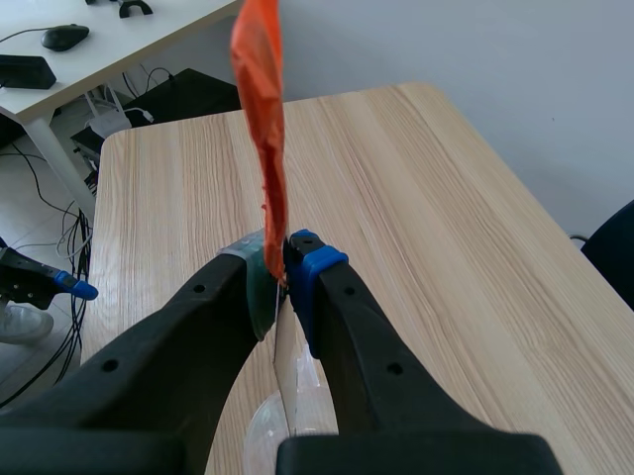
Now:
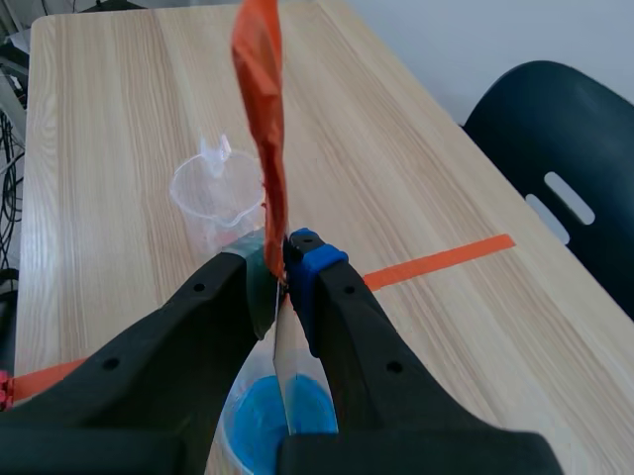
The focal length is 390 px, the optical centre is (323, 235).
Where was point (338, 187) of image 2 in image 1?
[446, 376]
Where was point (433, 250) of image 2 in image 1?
out of view
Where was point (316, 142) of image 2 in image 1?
[413, 301]
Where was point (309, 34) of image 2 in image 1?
[394, 132]
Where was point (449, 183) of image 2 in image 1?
[594, 367]
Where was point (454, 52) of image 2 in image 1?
[559, 127]
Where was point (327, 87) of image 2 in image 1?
[420, 211]
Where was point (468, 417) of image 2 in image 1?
on the gripper
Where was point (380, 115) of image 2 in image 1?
[490, 252]
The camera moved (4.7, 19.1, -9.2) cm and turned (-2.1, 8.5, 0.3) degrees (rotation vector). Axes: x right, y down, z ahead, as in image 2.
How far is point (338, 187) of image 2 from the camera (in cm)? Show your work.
Match in image 1: (446, 376)
Lens distortion: small
Corrected for the turn = (446, 376) rotated by (2.1, -8.5, -0.3) degrees = (384, 355)
Disparity in y = 355 − 187 = 168 px
Pixels from centre = 355 − 235 = 120 px
Depth = (focal length × move down − pixels from centre × move ahead) / disparity = (390 × 19.1 − 120 × (-9.2)) / 168 = (7449 − (-1104)) / 168 = 8553 / 168 = 50.9 cm
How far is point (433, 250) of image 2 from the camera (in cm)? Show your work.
Match in image 1: out of view, so can't triangulate
Depth ≈ 45.9 cm
